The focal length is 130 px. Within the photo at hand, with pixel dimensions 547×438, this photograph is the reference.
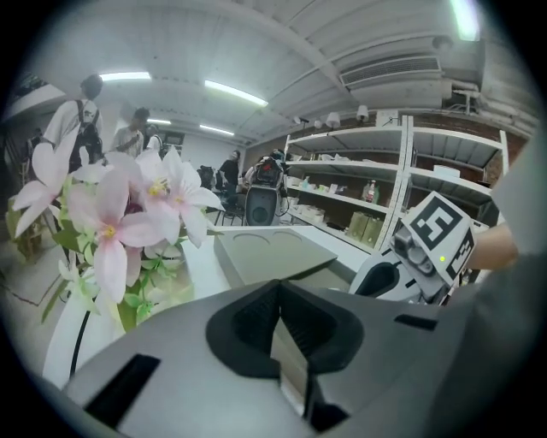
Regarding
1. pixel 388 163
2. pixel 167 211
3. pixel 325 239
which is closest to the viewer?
pixel 167 211

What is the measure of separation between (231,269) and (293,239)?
189 mm

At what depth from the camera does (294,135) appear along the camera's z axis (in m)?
3.174

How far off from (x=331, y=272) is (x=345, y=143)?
211.4 centimetres

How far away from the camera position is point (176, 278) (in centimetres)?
11.7

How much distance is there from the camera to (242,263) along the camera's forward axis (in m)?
0.194

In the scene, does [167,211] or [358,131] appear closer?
[167,211]

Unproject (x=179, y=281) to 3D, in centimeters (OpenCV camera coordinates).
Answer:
(-11.1, 7.2, 12.0)

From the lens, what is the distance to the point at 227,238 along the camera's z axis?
26.1 cm

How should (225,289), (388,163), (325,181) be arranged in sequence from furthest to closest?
(325,181), (388,163), (225,289)

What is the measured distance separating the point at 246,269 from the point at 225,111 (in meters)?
4.590

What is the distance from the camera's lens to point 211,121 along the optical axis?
3708 millimetres

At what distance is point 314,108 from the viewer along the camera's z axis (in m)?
2.365

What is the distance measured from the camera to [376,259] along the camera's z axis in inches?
6.42

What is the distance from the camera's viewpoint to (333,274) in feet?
0.936

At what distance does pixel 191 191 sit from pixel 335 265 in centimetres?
32.3

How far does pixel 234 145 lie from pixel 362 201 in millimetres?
6074

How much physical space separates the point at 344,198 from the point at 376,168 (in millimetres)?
497

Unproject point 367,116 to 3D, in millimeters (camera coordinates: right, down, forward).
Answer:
(1150, -1281, 1156)

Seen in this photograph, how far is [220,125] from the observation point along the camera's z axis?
3923 millimetres

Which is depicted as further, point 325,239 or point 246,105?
point 246,105

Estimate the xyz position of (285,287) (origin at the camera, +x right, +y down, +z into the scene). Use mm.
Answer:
(8, 55, 96)

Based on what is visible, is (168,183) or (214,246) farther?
(214,246)
